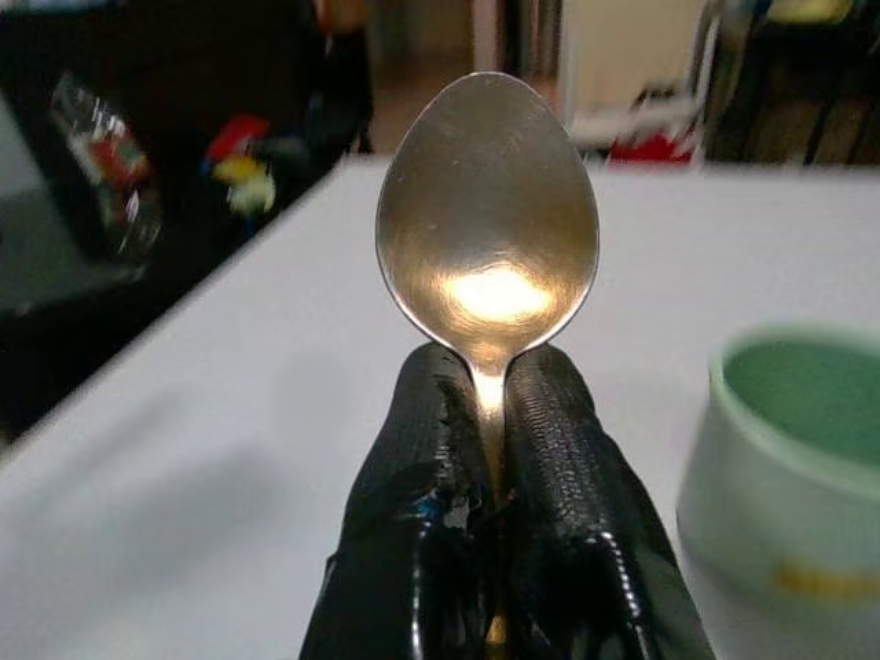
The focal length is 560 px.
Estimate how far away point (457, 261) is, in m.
0.110
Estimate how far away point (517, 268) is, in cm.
10.9
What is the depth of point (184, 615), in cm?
21.9
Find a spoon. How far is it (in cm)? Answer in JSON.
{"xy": [488, 222], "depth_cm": 11.1}
